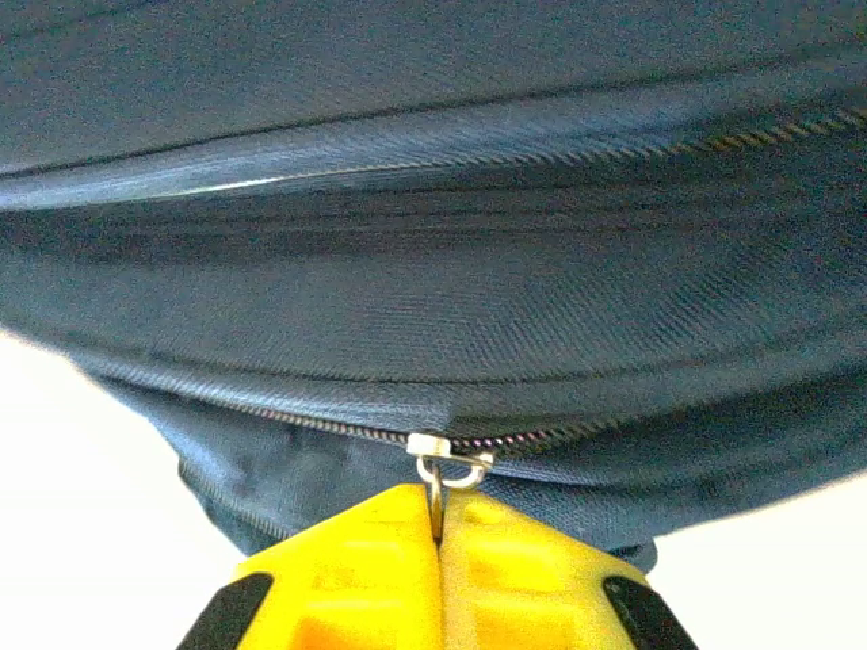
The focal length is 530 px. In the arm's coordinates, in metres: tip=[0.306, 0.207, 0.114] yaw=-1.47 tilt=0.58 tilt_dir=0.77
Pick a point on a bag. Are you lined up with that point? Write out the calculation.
Bag: at (556, 237)
Where the gripper would land: (474, 482)
Gap right in the picture ≈ 0.016 m
Gap up in the picture ≈ 0.051 m
Picture right, in the arm's axes = (cos(yaw), sin(yaw)) = (cos(-1.47), sin(-1.47)) = (0.101, -0.995)
Picture up, in the arm's axes = (-sin(yaw), cos(yaw)) = (0.995, 0.101)
Move = gap right × picture right + gap up × picture up = 0.016 × (0.101, -0.995) + 0.051 × (0.995, 0.101) = (0.052, -0.011) m
Goal = tip + move = (0.306, 0.207) + (0.052, -0.011) = (0.358, 0.196) m
Length of the move = √(0.052² + (-0.011)²) = 0.053 m
Lined up (within 0.02 m)? 0.053 ≥ 0.02, so no
